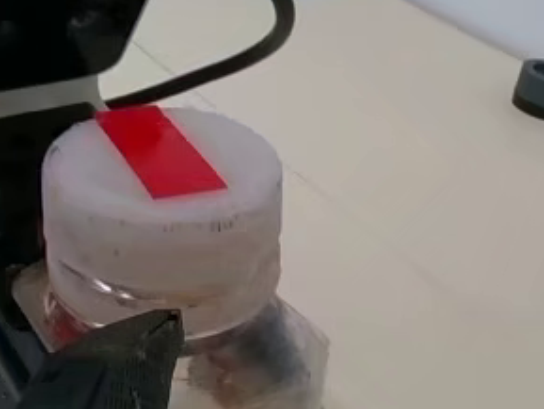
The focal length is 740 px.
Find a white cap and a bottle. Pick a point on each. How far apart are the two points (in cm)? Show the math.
White cap: pixel (130, 253), depth ≈ 11.5 cm
Bottle: pixel (162, 200), depth ≈ 11.7 cm
Difference in the image plane ≈ 1.0 cm
Depth difference = 11.7 − 11.5 = 0.2 cm
Total distance = √(difference in the image plane² + depth difference²) = √(1.0² + 0.2²) = 1.0 cm
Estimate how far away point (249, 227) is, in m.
0.12
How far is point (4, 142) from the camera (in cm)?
15.1
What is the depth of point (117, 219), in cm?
11.4
